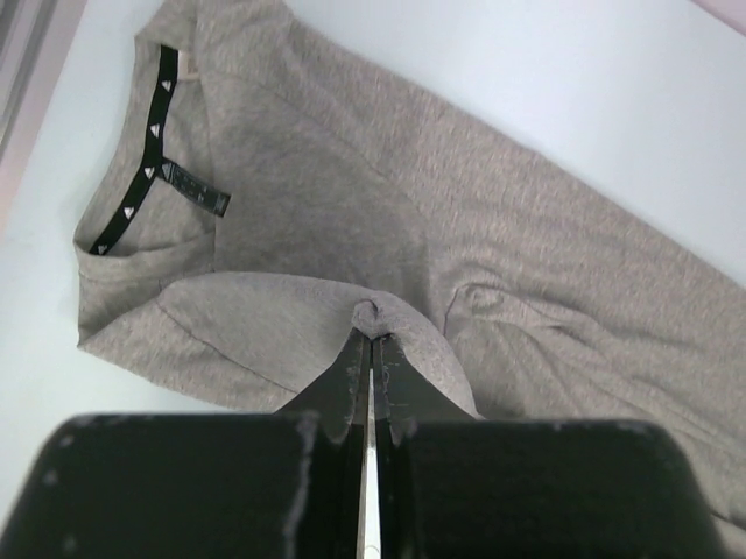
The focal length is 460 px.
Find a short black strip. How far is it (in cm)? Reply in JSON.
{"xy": [146, 175], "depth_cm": 30.9}
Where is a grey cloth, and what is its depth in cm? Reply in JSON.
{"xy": [550, 302], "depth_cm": 35.6}
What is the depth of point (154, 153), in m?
0.305
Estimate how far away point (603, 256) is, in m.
0.362
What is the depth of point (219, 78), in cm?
29.3
